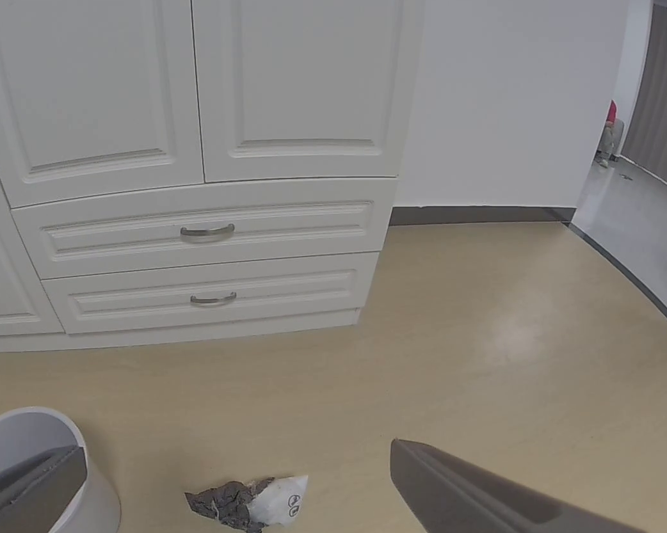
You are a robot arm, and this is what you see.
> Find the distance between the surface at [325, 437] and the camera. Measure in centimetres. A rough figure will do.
68 centimetres or so.
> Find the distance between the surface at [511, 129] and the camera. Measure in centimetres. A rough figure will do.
142 centimetres or so.
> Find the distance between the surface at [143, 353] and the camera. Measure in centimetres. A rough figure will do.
74 centimetres or so.
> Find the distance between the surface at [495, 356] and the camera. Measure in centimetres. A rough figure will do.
97 centimetres or so.
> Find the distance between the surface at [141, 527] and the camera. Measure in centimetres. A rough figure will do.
43 centimetres or so.
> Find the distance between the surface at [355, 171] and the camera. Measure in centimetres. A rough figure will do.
67 centimetres or so.
